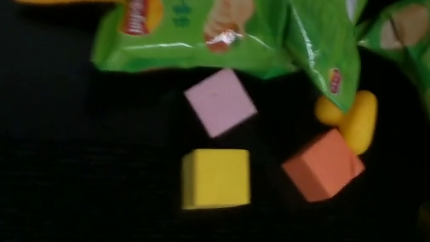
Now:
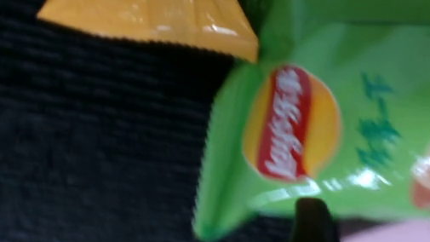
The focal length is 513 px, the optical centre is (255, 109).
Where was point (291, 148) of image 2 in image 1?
[140, 21]
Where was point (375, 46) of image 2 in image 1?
out of view
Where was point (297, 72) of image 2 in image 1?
out of view
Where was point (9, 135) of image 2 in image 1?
out of view
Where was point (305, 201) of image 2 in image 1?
on the gripper
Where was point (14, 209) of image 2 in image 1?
out of view
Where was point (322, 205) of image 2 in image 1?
on the gripper
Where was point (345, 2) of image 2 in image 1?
out of view
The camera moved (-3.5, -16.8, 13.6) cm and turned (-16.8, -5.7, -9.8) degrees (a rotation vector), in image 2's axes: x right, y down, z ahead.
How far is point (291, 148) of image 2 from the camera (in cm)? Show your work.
Match in image 1: (140, 21)
Lens distortion: small
With the camera's turn undone = (140, 21) rotated by (16.8, 5.7, 9.8) degrees = (215, -160)
Shift in y = -160 - 148 = -308 px
Pixels from centre = -160 - 109 = -269 px
Depth = (focal length * move down - pixels from centre * move ahead) / shift = (513 * (-16.8) - (-269) * 13.6) / (-308) = (-8618.4 - (-3658.4)) / (-308) = -4960 / (-308) = 16.1 cm
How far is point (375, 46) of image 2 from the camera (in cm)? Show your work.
Match in image 1: out of view, so can't triangulate
Depth: about 16.8 cm
